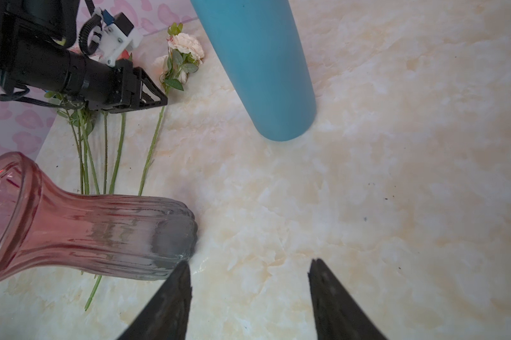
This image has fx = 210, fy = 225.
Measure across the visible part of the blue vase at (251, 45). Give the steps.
Real size ≈ 8.0 cm
Opposite edges: (218, 57), (297, 30)
Apparent size = √((297 − 218)² + (57 − 30)²) = 83 px
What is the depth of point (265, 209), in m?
0.300
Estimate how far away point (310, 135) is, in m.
0.315
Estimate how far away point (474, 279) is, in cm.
20.1
